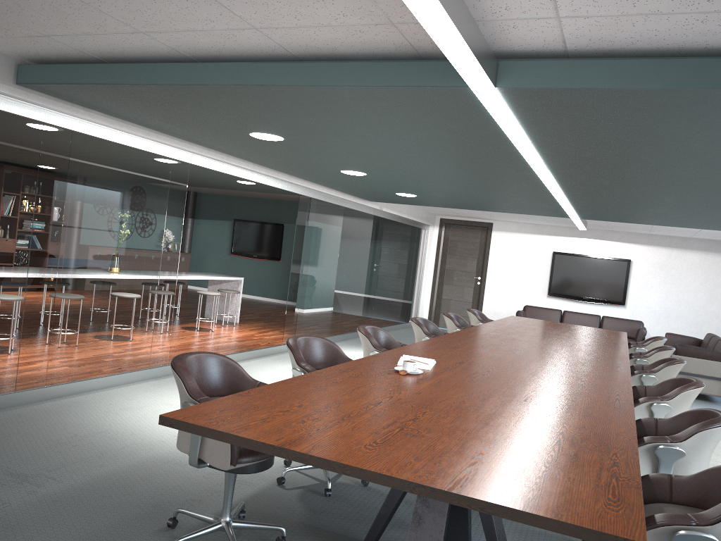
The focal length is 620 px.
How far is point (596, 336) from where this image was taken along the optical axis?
6512mm

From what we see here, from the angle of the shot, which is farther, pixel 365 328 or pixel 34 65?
pixel 365 328

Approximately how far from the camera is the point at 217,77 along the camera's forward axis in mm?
3174

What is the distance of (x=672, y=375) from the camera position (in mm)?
4685

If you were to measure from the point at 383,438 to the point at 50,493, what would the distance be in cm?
185

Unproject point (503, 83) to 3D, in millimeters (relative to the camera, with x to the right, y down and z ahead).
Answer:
(597, -783, 2614)

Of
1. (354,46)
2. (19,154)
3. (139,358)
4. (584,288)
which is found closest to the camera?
(354,46)

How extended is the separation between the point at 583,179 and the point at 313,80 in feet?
8.62

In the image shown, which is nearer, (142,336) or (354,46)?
(354,46)

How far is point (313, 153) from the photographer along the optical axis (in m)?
5.05

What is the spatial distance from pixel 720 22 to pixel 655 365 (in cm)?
348

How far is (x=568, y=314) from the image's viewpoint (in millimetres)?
10509

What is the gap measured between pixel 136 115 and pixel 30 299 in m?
1.42

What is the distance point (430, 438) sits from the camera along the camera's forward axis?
6.61 ft

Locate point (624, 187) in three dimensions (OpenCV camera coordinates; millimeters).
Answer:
(2077, -652, 4919)

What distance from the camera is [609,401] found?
3.02m

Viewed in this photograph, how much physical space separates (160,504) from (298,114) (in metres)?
2.20

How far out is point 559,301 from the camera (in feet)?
37.1

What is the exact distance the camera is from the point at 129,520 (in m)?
2.71

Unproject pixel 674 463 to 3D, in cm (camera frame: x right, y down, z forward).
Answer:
(132, 81, 263)

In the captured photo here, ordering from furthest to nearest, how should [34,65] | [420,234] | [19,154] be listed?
[420,234] → [19,154] → [34,65]

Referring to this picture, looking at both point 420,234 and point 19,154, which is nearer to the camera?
point 19,154

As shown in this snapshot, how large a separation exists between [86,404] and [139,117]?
6.69 feet
